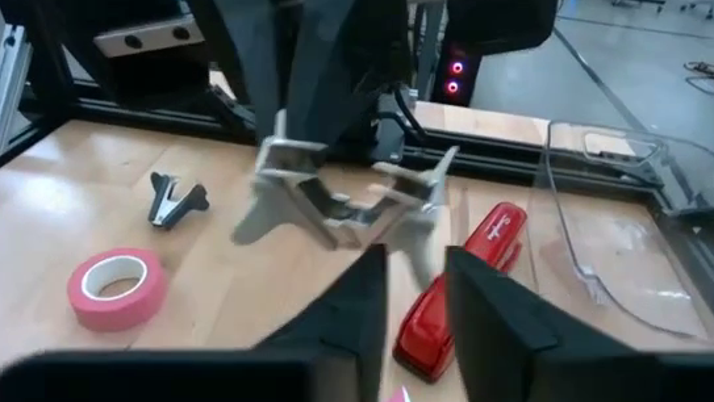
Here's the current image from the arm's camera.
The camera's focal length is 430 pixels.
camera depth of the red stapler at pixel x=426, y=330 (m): 0.289
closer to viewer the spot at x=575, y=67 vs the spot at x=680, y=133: spot at x=680, y=133
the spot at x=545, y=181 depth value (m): 0.488
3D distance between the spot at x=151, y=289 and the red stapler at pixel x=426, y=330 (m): 0.202
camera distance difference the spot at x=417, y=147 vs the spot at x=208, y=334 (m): 0.193
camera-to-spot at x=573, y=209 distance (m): 0.471
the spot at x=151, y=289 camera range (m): 0.322
